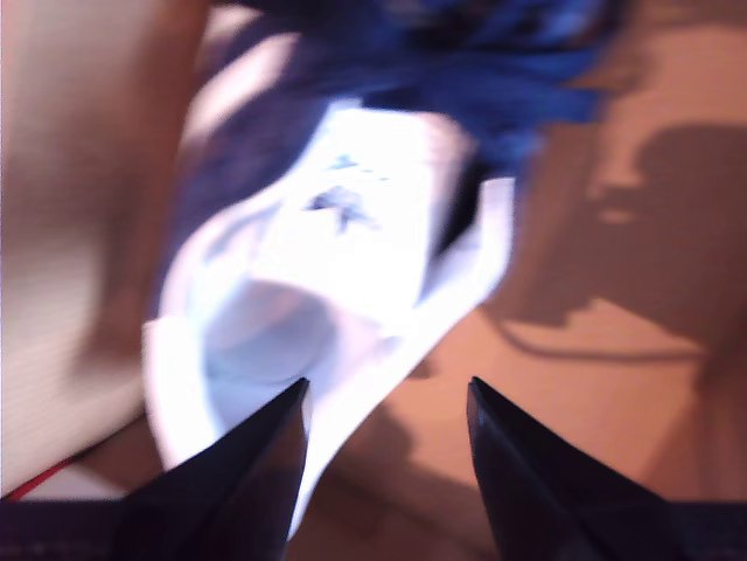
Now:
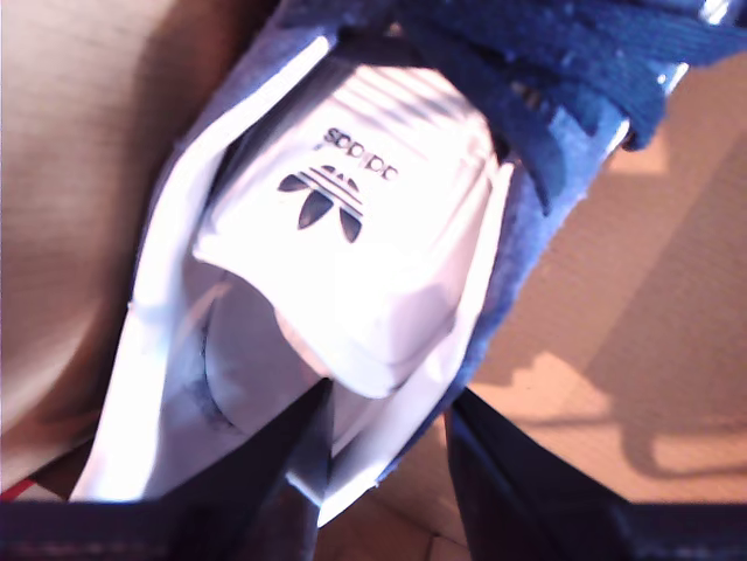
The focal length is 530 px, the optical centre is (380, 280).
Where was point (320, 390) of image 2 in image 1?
on the gripper
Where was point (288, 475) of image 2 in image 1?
on the gripper
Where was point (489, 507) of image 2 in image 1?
on the gripper
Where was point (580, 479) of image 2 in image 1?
on the gripper
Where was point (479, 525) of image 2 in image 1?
on the gripper
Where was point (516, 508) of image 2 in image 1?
on the gripper
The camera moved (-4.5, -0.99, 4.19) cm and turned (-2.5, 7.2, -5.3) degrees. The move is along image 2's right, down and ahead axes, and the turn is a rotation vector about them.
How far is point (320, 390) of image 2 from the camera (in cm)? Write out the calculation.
Match in image 1: it moves with the camera, so can't triangulate
Depth by eye: about 12.1 cm
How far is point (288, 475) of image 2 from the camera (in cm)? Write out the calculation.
Match in image 1: it moves with the camera, so can't triangulate
Depth by eye: about 9.0 cm
